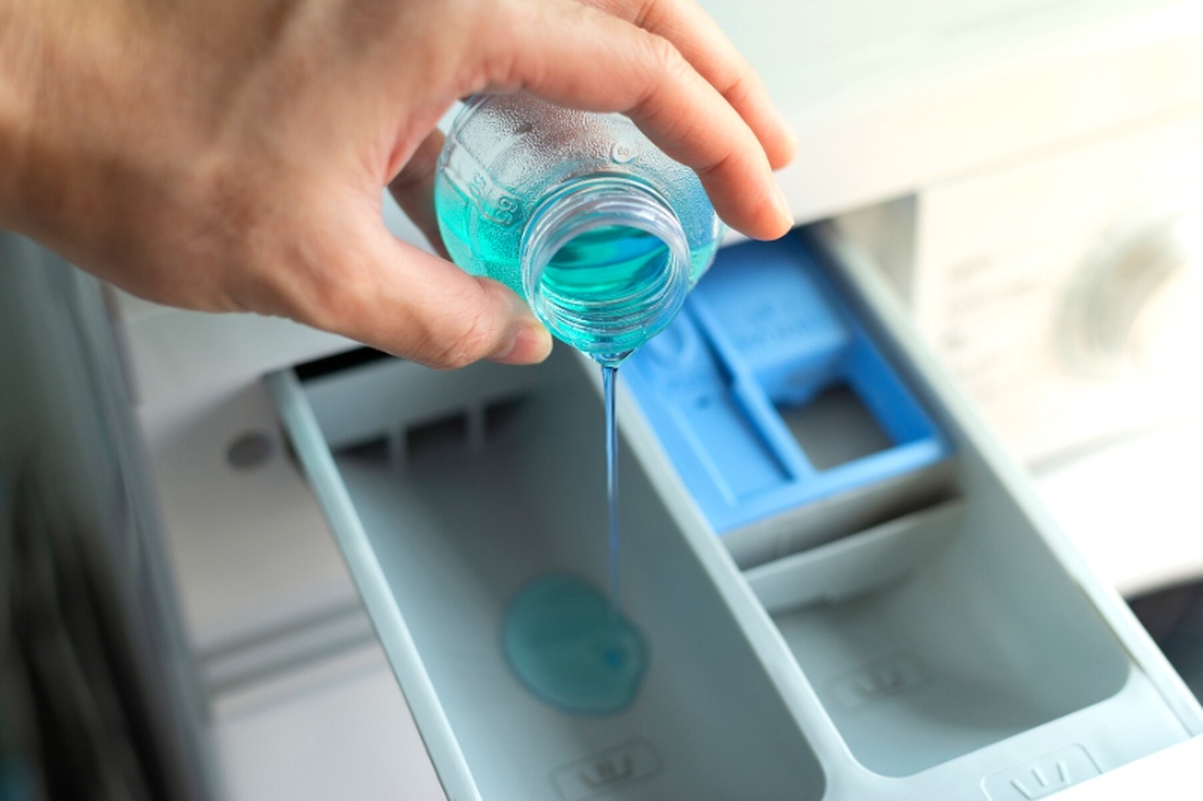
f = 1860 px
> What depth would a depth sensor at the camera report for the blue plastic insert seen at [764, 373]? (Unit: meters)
0.461m.
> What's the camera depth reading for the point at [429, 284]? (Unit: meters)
0.353m.
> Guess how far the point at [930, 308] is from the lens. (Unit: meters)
0.484m.
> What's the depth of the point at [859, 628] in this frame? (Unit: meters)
0.451m.
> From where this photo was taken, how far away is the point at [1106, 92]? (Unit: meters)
0.446m.
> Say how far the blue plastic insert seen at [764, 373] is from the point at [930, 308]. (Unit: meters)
0.053m.
